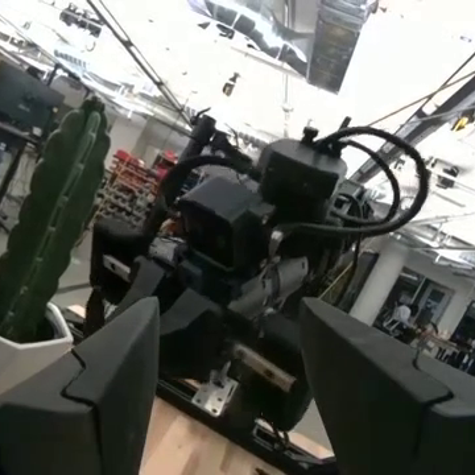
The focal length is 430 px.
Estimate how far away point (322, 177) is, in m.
0.287
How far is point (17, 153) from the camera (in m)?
3.383
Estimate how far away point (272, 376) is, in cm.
24.7
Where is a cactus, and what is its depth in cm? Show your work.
Position in the image: (58, 203)
Opposite edges: (22, 206), (81, 231)
Size in the image = sqrt((81 - 22)**2 + (231 - 206)**2) = 64 px
Physical size ~ 5.8 cm
Depth = focal length * physical size / size in the image = 430 * 5.8 / 64 = 39.0 cm
